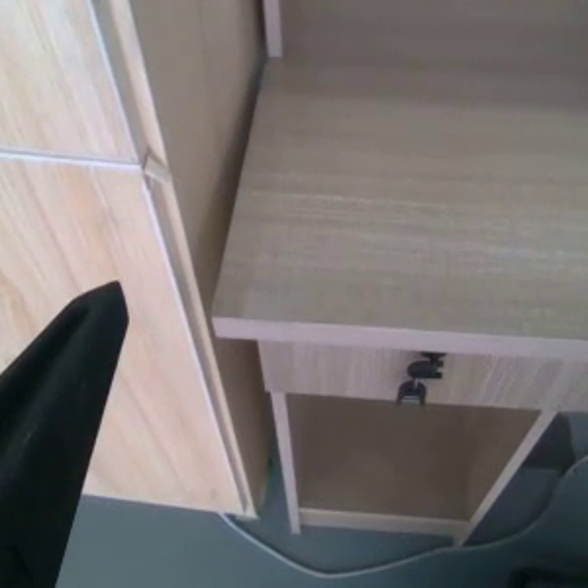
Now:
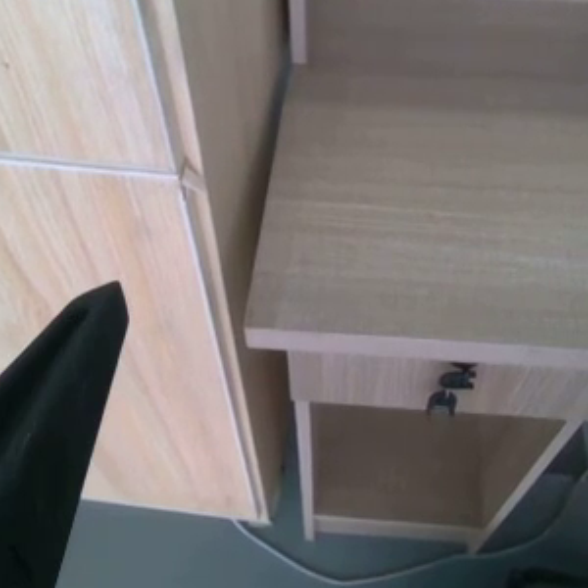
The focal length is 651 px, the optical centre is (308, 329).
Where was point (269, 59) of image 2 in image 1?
[242, 52]
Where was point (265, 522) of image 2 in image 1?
[251, 515]
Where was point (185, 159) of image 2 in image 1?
[147, 150]
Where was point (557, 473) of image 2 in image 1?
[543, 466]
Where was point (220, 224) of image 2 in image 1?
[190, 215]
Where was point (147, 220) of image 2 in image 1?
[114, 210]
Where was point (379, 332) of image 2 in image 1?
[345, 321]
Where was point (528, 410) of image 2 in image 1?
[499, 400]
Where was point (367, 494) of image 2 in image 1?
[352, 488]
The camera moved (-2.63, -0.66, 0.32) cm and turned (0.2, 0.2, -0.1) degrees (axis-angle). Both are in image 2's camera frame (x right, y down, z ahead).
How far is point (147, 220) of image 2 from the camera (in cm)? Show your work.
Same point in image 1: (114, 210)
Lens distortion: small
With the camera's turn undone = (114, 210) rotated by (-0.2, -0.2, 0.1) degrees = (112, 212)
Parallax in x = 112 - 147 = -35 px
Pixels from centre = 112 - 308 = -196 px
Depth = (focal length * move right - pixels from centre * move ahead) / parallax = (651 * (-2.63) - (-196) * 0.32) / (-35) = (-1712.13 - (-62.72)) / (-35) = -1649.41 / (-35) = 47.1 cm
